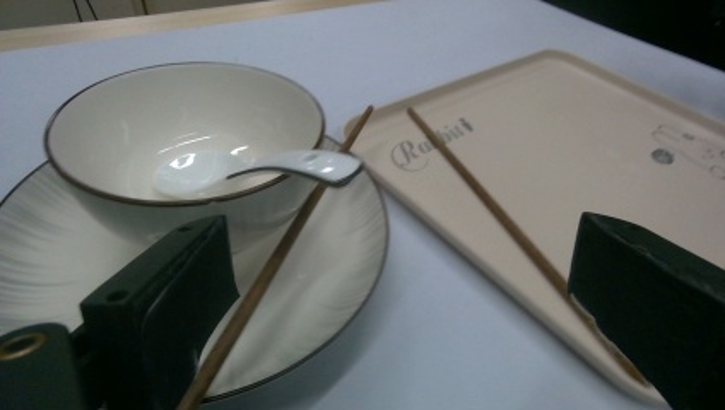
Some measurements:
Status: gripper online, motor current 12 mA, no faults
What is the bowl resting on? A white plate
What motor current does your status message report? The reported motor current is 12 mA.
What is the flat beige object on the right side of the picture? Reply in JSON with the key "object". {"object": "tray"}
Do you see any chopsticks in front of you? Yes, two chopsticks.
Need the farther of the surface at (720, 221) and the white spoon seen at (274, 163) from the camera. surface at (720, 221)
